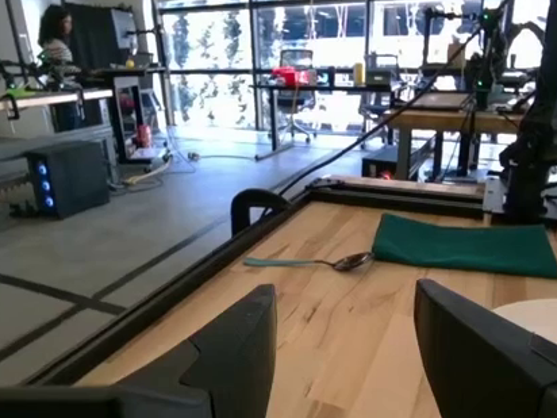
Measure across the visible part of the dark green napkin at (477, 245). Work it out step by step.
Actual span: about 22.7 cm
Edges: (376, 236), (552, 252)
Span in pixels = sqrt((552 - 376)^2 + (252 - 236)^2) = 177 px
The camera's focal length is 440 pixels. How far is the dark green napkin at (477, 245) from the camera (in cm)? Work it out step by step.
Distance = focal length * actual span / span in pixels = 440 * 22.7 / 177 = 56.4 cm
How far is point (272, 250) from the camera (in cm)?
61.7
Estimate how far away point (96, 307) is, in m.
2.124
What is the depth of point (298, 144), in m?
5.254
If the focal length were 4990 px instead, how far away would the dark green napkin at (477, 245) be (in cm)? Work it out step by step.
Distance = focal length * actual span / span in pixels = 4990 * 22.7 / 177 = 640.0 cm
